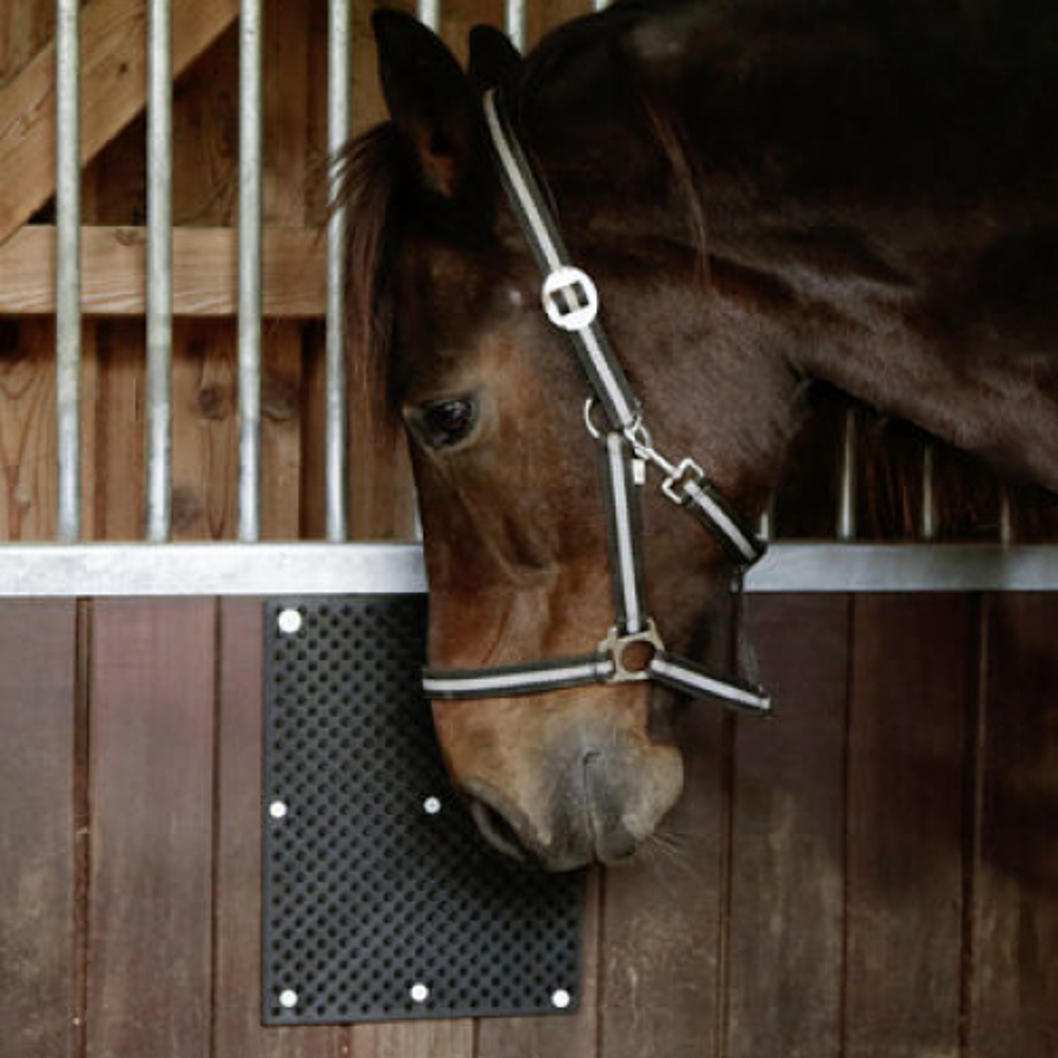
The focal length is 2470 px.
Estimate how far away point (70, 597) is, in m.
2.27
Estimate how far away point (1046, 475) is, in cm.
202.8
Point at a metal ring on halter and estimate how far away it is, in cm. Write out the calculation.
Location: (568, 286)
Endpoints: (561, 267), (580, 329)
Size in the image = √((580 − 561)² + (329 − 267)²) = 65 px
Actual size ≈ 5.2 cm
Distance from the camera = focal length × actual size / size in the image = 2470 × 5.2 / 65 = 197.6 cm
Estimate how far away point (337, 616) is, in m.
2.32
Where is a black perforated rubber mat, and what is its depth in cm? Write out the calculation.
Location: (386, 843)
Endpoints: (293, 602), (453, 1016)
Size in the image = √((453 − 293)² + (1016 − 602)²) = 444 px
Actual size ≈ 42.1 cm
Distance from the camera = focal length × actual size / size in the image = 2470 × 42.1 / 444 = 234.2 cm
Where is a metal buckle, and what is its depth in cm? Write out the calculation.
Location: (623, 644)
Endpoints: (608, 682), (654, 625)
Size in the image = √((654 − 608)² + (682 − 625)²) = 73 px
Actual size ≈ 6.1 cm
Distance from the camera = focal length × actual size / size in the image = 2470 × 6.1 / 73 = 206.4 cm
